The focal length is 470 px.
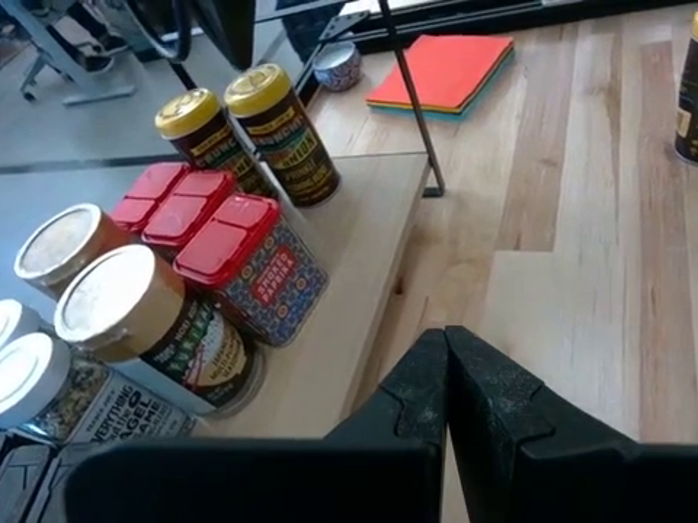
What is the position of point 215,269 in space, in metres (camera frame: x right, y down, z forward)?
(-0.074, 0.005, 0.274)

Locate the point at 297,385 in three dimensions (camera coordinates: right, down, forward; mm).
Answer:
(-32, 79, 302)

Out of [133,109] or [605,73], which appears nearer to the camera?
[605,73]

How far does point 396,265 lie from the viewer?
1.113ft

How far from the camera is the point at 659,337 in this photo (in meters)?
0.272

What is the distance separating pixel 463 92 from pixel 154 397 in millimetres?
392

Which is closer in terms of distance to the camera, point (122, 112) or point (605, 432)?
point (605, 432)

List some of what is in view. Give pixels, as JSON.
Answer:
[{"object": "black-wire wooden-board shelf", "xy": [371, 240]}]

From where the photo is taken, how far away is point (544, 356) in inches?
11.58

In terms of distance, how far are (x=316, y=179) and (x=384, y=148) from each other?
0.132m

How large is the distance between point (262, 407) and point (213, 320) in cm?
6.9

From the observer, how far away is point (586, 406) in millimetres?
266

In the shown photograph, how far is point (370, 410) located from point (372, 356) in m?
0.285

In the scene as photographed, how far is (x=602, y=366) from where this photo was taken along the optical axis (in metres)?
0.276

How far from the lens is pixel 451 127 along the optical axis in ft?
1.553

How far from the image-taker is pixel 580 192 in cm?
36.2

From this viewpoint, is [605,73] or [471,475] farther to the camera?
[605,73]

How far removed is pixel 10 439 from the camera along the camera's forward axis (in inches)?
9.99
